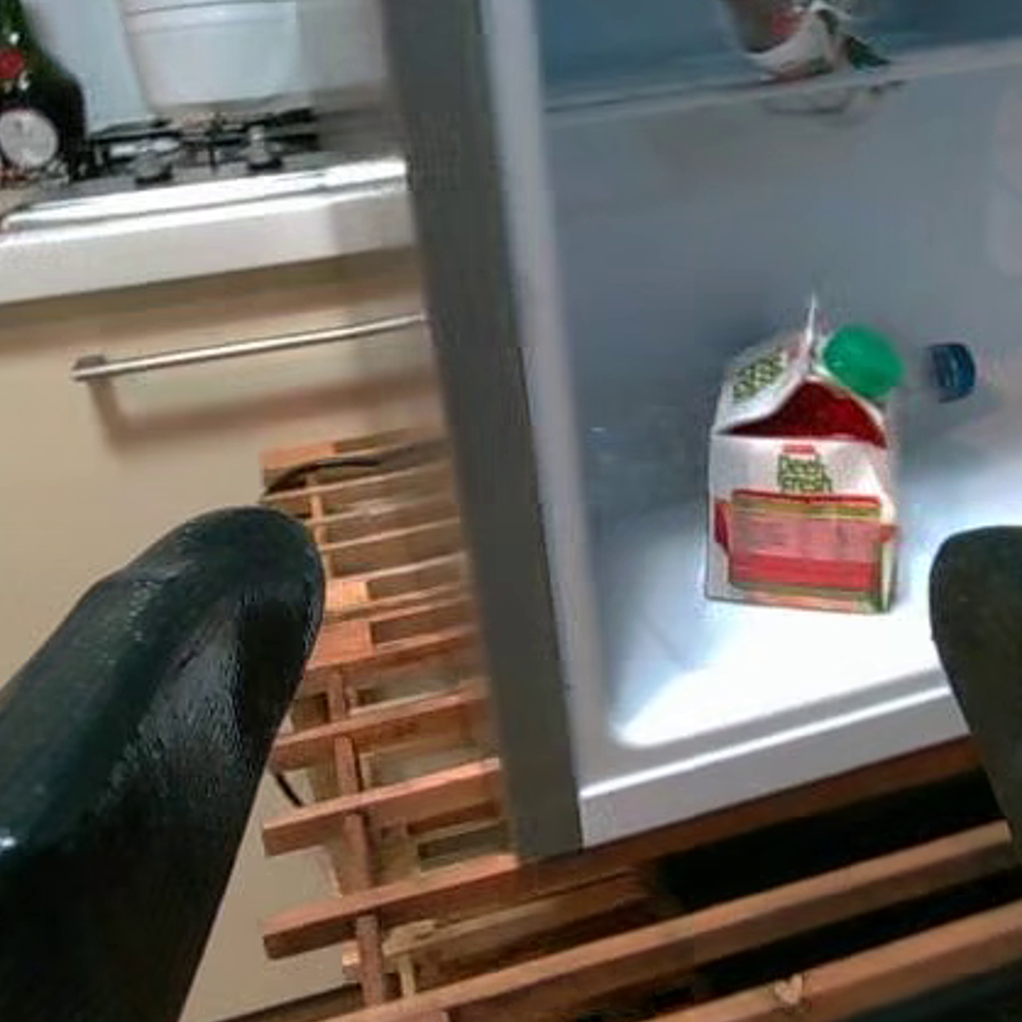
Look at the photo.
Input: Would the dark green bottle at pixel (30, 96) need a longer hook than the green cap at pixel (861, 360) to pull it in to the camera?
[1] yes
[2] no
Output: 1
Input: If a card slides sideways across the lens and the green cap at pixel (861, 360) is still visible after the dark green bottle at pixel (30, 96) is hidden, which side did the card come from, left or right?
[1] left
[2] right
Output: 1
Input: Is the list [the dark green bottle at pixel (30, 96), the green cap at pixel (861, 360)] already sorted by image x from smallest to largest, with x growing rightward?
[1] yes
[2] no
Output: 1
